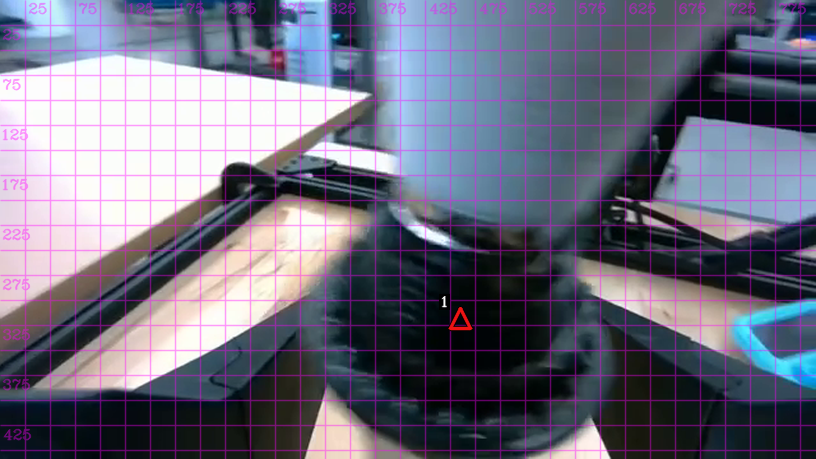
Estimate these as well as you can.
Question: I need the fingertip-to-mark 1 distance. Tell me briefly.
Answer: Close to 5.1 centimeters.

